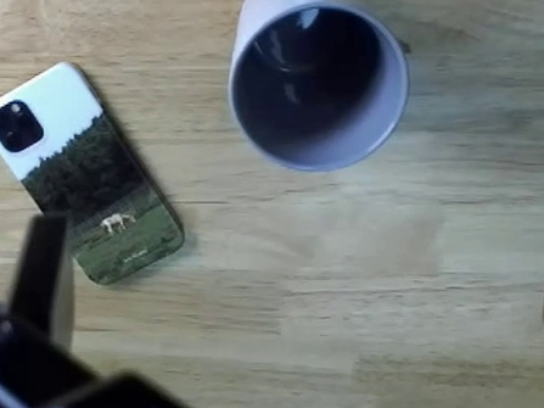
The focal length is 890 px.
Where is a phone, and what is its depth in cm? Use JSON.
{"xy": [84, 172], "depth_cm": 57.8}
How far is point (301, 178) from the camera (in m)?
0.579
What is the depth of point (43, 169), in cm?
57.9
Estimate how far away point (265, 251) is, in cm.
60.1
